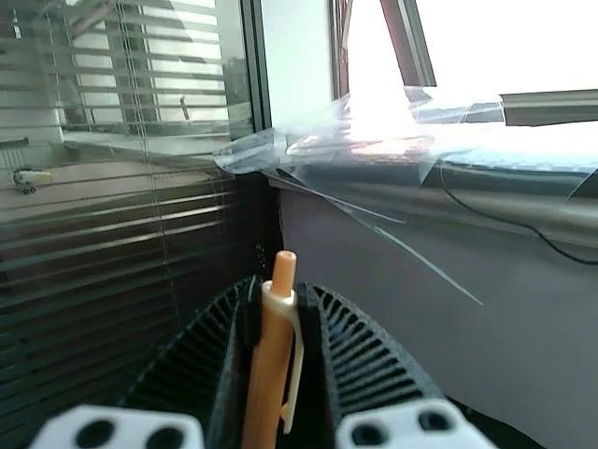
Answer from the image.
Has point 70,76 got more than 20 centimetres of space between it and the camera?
yep

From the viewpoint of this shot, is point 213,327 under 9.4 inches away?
yep

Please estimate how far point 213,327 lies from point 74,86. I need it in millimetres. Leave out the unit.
471

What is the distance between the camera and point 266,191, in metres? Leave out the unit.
0.677

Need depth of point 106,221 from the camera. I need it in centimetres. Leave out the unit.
53.1

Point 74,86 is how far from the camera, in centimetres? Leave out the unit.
47.9

